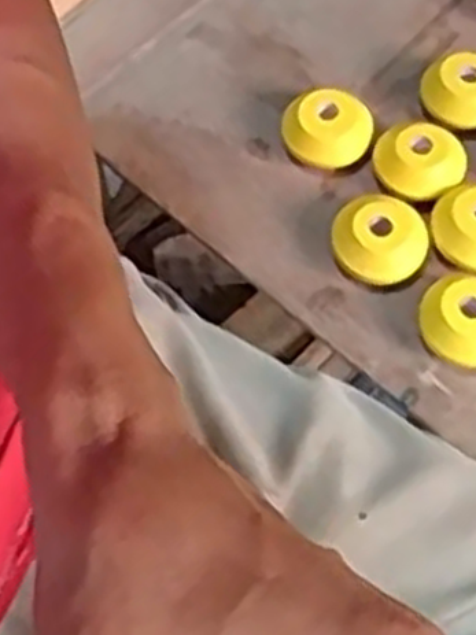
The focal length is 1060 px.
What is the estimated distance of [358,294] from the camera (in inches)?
21.98

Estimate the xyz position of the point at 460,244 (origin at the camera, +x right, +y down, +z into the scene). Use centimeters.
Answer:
(11.4, -3.8, 53.9)

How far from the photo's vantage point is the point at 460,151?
57.5 cm

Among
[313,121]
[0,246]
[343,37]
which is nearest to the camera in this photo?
[0,246]

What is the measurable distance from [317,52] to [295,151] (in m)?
0.09

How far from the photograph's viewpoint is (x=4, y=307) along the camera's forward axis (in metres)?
0.26

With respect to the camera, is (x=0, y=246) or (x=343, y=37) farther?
(x=343, y=37)

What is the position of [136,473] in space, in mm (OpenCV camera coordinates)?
(-19, 30, 208)

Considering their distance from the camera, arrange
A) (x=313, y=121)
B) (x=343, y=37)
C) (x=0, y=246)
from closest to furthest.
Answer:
(x=0, y=246), (x=313, y=121), (x=343, y=37)

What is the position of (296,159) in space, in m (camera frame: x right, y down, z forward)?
(0.033, -0.089, 0.590)

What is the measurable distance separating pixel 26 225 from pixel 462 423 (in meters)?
0.32

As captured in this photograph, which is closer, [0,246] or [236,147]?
[0,246]

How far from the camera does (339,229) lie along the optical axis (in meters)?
0.55

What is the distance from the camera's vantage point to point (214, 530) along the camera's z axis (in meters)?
0.20

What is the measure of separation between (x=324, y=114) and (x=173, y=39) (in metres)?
0.12

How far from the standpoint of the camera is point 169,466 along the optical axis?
0.21m

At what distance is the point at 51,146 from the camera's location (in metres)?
0.29

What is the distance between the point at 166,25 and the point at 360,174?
0.530 ft

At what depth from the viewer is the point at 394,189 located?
56.6cm

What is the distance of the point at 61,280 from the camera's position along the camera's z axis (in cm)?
24.5

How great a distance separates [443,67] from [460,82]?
0.51 inches
